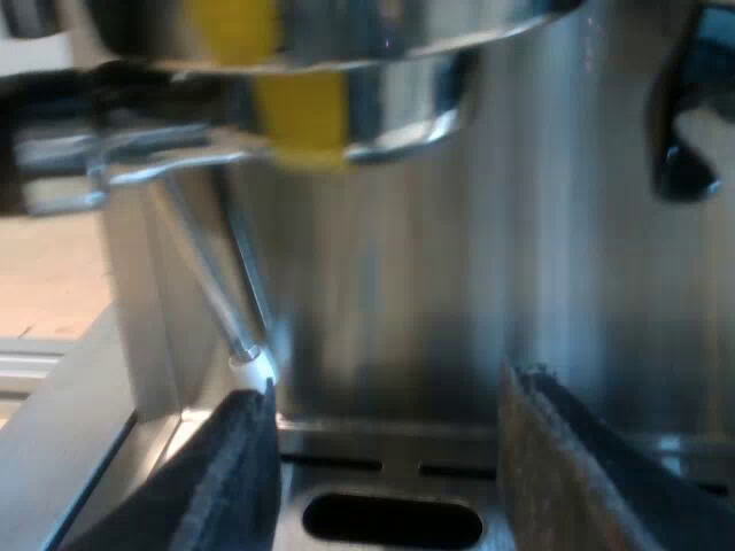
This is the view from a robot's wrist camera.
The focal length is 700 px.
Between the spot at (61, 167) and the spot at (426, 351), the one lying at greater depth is the spot at (426, 351).
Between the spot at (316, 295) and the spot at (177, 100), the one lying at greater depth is the spot at (316, 295).
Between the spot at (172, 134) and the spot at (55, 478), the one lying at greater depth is the spot at (55, 478).
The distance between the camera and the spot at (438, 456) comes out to 24.5 centimetres.
